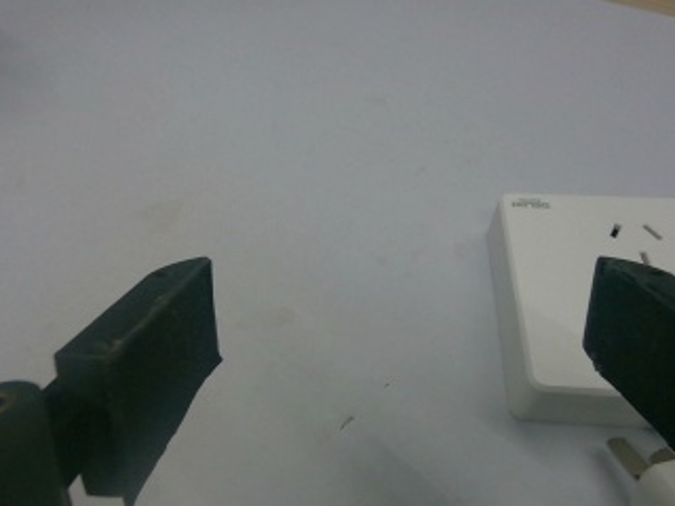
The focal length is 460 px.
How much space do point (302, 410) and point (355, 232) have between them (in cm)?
8.5

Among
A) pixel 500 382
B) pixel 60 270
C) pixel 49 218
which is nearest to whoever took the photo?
pixel 500 382

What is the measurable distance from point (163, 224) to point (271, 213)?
0.05 m

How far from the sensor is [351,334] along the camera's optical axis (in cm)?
17.9

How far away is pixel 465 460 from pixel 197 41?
337 mm

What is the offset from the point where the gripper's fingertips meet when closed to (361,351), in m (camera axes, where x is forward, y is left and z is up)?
(0.062, 0.005, -0.031)

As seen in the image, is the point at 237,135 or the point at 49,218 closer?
the point at 49,218

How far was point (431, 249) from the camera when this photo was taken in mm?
203

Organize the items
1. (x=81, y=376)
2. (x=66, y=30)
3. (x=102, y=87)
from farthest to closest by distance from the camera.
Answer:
(x=66, y=30)
(x=102, y=87)
(x=81, y=376)

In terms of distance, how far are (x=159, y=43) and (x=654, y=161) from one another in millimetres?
341

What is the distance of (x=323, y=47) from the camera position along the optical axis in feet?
1.09

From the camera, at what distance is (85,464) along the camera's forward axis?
67 millimetres

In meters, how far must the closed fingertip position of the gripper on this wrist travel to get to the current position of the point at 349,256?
0.09

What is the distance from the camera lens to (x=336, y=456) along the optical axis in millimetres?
150

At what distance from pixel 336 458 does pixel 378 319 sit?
55 mm

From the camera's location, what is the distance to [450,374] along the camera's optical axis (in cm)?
16.5

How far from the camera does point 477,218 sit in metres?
0.21

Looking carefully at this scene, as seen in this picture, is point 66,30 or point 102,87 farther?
point 66,30

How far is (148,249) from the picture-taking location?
0.703ft

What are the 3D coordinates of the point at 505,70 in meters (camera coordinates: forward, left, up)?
(0.297, -0.111, 0.121)

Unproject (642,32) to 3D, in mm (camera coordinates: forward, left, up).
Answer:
(323, -223, 161)

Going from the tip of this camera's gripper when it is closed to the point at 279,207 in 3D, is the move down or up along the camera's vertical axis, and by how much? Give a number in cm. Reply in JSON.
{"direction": "up", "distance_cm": 2.9}

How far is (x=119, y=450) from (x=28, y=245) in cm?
19.5

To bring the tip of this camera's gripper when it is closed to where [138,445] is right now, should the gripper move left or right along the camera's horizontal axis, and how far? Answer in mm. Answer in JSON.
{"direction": "left", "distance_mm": 44}

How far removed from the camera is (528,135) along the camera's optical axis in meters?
0.25

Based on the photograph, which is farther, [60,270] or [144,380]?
[60,270]

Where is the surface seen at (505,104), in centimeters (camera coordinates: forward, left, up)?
(27.3, -10.2, 9.0)
